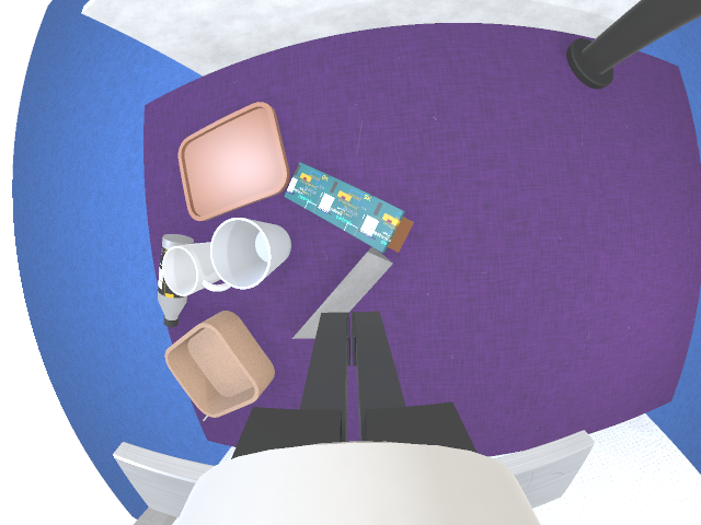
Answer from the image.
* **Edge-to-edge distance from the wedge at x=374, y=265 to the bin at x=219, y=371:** 10.2 cm
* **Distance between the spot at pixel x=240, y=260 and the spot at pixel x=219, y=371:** 25.0 cm
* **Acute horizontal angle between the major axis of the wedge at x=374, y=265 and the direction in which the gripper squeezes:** 49 degrees
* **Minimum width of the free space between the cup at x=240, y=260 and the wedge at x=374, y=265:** 7.6 cm
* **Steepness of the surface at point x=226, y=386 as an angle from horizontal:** 0 degrees
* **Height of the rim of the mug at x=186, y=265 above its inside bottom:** 8.9 cm
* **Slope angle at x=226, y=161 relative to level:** 0 degrees
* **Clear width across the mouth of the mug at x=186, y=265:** 6.6 cm
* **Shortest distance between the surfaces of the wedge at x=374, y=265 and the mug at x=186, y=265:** 12.0 cm
